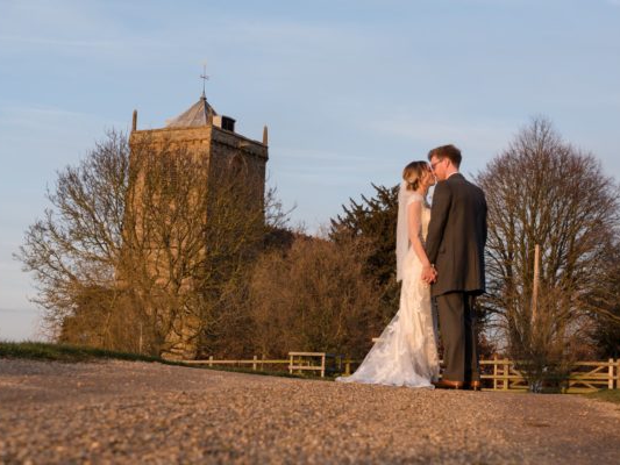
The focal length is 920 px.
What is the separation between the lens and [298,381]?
9907mm

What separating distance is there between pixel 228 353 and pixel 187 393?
29.1 meters

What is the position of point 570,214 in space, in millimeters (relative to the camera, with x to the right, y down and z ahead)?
(11097, -768, 39264)

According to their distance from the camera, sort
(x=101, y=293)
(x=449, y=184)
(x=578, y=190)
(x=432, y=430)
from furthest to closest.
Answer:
1. (x=578, y=190)
2. (x=101, y=293)
3. (x=449, y=184)
4. (x=432, y=430)

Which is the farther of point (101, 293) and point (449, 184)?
point (101, 293)

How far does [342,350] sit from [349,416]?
91.2ft

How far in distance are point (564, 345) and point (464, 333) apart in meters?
22.6

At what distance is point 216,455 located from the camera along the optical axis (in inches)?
174

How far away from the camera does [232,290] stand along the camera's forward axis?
113 feet

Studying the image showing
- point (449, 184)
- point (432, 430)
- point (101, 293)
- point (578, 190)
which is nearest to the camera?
point (432, 430)

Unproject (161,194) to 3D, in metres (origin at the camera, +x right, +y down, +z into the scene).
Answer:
(-5.64, -1.43, 34.96)

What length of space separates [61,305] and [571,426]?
27.0 m

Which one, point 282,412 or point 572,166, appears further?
point 572,166

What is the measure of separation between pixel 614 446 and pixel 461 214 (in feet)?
13.7

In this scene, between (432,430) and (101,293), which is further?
(101,293)

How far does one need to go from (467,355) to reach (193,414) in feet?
18.5

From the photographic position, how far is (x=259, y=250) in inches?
1538

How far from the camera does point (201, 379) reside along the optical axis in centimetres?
882

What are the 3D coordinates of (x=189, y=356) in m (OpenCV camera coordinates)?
(-4.65, 4.76, 35.52)

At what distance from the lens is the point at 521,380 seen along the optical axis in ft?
104

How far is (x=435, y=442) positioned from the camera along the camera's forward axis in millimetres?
5583

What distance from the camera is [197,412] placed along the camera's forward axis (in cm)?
569

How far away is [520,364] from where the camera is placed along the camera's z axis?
27379 millimetres
